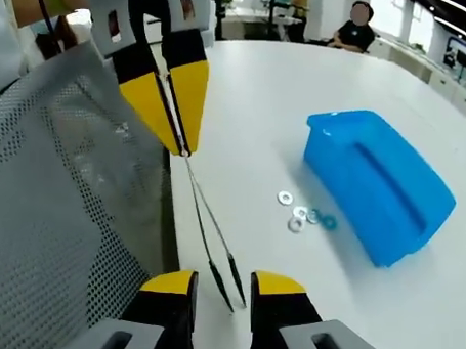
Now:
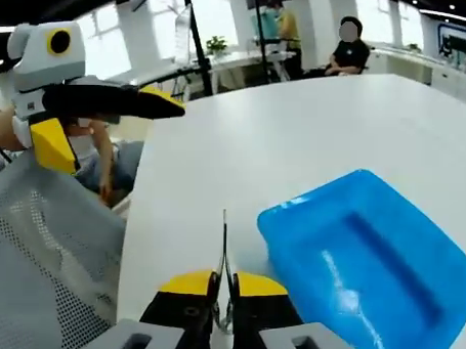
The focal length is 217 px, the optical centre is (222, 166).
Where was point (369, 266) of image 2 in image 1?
[373, 180]
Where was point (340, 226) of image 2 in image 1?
[351, 148]
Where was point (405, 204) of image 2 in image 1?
[400, 139]
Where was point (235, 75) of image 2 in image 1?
[236, 29]
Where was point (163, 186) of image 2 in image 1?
hidden
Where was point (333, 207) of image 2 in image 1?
[348, 132]
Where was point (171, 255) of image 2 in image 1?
[219, 151]
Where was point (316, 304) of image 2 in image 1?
[354, 178]
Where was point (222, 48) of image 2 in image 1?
[228, 2]
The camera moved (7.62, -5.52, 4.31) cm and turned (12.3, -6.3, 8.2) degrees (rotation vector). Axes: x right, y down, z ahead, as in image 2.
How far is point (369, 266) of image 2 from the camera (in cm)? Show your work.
In image 1: (373, 180)
Lens distortion: too large to triangulate
Depth by eye ≈ 14.1 cm
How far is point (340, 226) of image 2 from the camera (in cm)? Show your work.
In image 1: (351, 148)
Lens distortion: too large to triangulate
Depth by eye ≈ 18.6 cm
